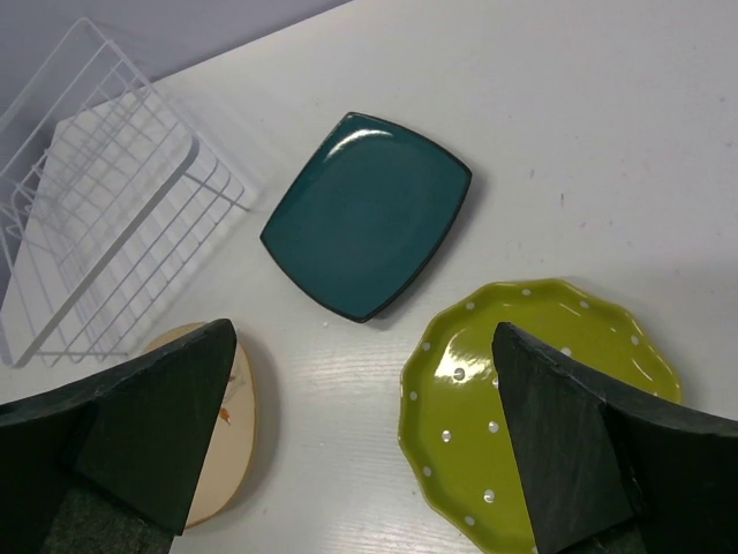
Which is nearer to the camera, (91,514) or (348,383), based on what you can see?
(91,514)

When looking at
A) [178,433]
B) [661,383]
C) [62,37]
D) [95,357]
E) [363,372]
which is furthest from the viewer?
[62,37]

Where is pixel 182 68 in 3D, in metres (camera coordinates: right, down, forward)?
(-0.300, -0.316, 0.689)

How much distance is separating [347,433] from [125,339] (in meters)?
0.334

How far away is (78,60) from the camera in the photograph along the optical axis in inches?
27.06

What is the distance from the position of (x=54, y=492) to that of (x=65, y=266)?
729 millimetres

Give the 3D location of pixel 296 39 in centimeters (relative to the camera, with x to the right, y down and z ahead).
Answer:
(-10.6, -30.6, 58.7)

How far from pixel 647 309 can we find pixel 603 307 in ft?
0.112

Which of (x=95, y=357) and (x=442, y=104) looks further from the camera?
(x=95, y=357)

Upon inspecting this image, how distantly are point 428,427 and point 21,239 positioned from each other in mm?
754

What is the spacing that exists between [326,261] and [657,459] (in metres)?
0.388

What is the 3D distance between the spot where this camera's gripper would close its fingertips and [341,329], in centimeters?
28.5

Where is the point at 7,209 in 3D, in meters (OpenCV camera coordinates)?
(-0.642, -0.113, 0.775)

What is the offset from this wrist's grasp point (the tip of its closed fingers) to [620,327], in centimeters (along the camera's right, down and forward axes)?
(17.6, 1.8, 16.7)

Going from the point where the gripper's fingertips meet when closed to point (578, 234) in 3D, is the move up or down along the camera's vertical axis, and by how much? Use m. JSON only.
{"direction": "up", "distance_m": 0.050}

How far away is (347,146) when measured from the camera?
46.7 cm

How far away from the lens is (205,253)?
543 mm

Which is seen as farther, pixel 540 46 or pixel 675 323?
pixel 540 46

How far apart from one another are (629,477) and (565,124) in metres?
0.387

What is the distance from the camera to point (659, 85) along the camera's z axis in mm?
370

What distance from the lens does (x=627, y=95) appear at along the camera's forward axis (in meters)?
0.379

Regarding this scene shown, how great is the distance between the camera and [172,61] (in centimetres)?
67.7

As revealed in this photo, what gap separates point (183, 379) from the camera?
0.369 feet

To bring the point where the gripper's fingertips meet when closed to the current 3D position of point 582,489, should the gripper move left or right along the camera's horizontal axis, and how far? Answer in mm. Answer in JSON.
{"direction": "right", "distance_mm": 43}

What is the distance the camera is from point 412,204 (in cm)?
41.7

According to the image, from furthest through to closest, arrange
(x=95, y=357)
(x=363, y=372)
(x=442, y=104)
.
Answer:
(x=95, y=357)
(x=442, y=104)
(x=363, y=372)

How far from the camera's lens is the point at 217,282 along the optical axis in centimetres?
52.1
